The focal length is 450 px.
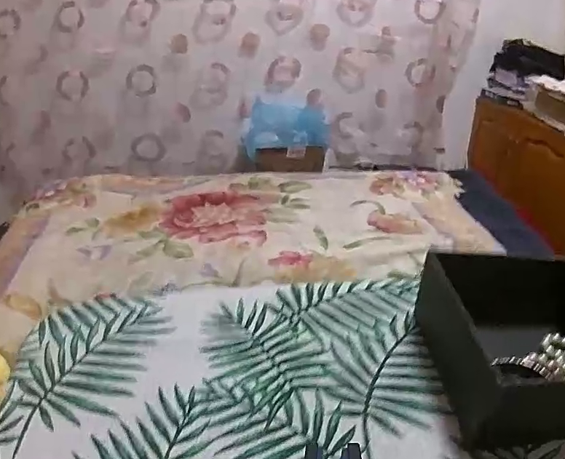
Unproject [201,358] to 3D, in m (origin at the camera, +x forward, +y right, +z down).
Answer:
(0.276, -0.053, 0.081)

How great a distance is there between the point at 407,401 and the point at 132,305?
0.697ft

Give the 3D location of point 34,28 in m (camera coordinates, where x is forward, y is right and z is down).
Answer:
(1.642, -1.099, -0.972)

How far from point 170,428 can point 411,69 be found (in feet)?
6.918

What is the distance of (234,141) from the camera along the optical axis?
207.6cm

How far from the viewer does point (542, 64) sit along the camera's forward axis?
1.818 meters

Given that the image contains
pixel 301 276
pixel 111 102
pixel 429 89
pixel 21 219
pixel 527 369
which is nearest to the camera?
pixel 527 369

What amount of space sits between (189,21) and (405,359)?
6.251 ft

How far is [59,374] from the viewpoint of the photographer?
262mm

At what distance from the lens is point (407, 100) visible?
207.4 cm

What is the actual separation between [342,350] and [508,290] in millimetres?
134

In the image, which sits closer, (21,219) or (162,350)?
(162,350)

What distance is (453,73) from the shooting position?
80.07 inches

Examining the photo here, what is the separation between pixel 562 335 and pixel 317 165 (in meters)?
1.674

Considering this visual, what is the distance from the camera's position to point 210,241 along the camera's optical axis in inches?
40.41

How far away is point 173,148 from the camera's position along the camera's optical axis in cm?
202.8

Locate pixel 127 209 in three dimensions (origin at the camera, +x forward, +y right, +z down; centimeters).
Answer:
(117.1, -41.7, -7.1)

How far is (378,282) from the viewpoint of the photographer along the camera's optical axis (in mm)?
352

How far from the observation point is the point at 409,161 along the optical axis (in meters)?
2.194

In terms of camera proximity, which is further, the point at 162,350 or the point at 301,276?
the point at 301,276

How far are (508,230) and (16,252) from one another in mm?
1253

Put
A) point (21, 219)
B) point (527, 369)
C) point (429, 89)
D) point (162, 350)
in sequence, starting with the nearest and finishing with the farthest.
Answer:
1. point (527, 369)
2. point (162, 350)
3. point (21, 219)
4. point (429, 89)

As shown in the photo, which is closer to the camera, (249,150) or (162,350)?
(162,350)
